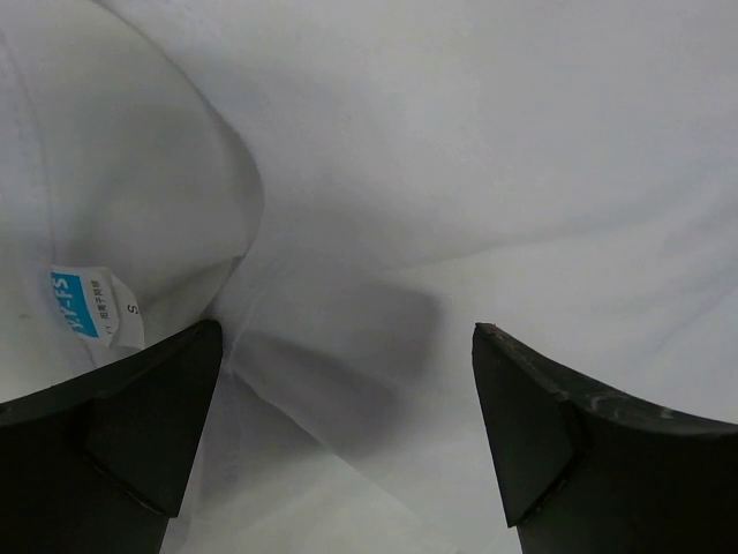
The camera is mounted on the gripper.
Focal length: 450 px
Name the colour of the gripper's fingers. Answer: The gripper's fingers are black.
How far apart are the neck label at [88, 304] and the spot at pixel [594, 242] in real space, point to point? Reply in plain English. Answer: Looks like 7.2 inches.
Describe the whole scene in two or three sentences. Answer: A wrist or gripper camera looks closely at pale white fabric with soft folds and shadows, which fills most of the view. A small white and blue tag printed with text is attached to the fabric on the left. Two dark gripper fingers reach in from the lower left and lower right.
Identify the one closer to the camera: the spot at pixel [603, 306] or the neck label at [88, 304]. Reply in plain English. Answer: The neck label at [88, 304], it seems.
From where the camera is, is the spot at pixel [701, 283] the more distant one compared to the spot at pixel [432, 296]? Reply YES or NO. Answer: YES.
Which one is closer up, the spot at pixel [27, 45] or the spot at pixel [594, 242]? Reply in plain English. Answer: The spot at pixel [27, 45] is in front.
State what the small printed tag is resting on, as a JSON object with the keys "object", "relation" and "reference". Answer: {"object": "small printed tag", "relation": "on", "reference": "white fabric"}
